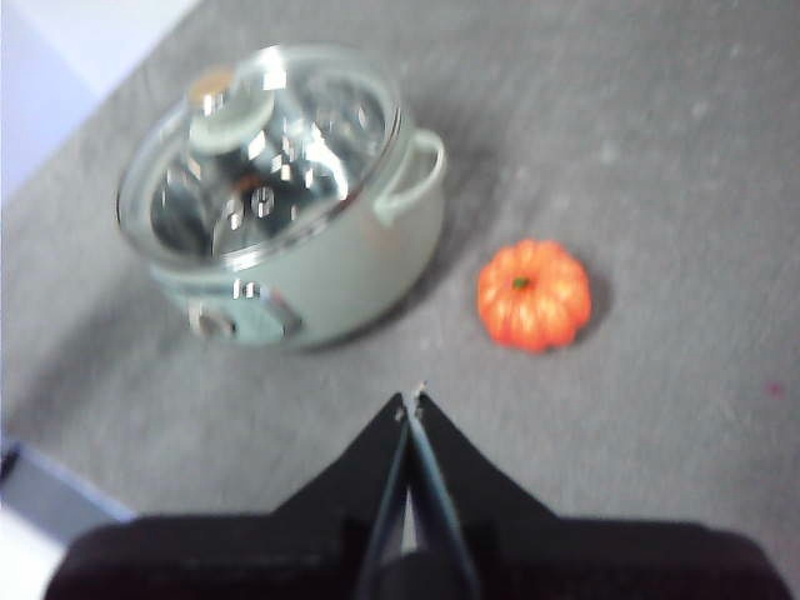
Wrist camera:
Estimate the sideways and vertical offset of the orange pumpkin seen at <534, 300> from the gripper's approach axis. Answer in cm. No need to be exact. Right 9 cm, then down 7 cm.
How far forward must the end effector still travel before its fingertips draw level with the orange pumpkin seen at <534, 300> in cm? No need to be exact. 24 cm.
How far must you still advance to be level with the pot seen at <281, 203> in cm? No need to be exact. 42 cm.
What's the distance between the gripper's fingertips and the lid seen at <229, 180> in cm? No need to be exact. 45 cm.
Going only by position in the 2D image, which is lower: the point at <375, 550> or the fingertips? The point at <375, 550>.
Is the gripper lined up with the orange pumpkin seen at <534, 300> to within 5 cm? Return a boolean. False
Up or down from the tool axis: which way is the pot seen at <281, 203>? Down.
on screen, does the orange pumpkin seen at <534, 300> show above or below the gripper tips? Above.
